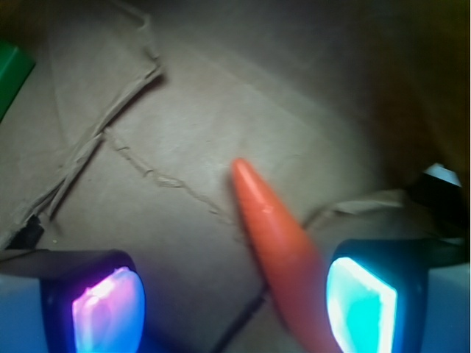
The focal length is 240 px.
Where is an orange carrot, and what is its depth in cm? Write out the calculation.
Position in the image: (293, 266)
Opposite edges: (261, 266), (313, 245)
Size in pixels = √((313 − 261)² + (266 − 245)²) = 56 px
Real size ≈ 2.3 cm
Distance = focal length × real size / size in pixels = 240 × 2.3 / 56 = 9.9 cm
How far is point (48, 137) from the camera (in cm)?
10.7
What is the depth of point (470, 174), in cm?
7.3
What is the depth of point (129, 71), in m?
0.111
